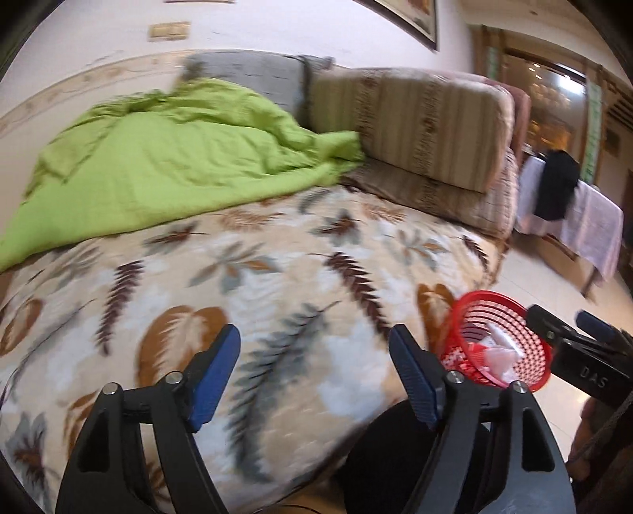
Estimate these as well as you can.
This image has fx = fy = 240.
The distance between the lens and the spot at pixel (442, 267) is 16.8 inches.
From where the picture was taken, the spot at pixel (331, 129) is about 34.0 inches away.
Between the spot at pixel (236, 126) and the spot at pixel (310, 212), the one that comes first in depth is the spot at pixel (310, 212).
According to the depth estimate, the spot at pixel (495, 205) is 20.5 inches from the camera.
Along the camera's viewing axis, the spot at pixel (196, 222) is 20.8 inches out.
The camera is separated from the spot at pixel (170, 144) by 22.2 inches.
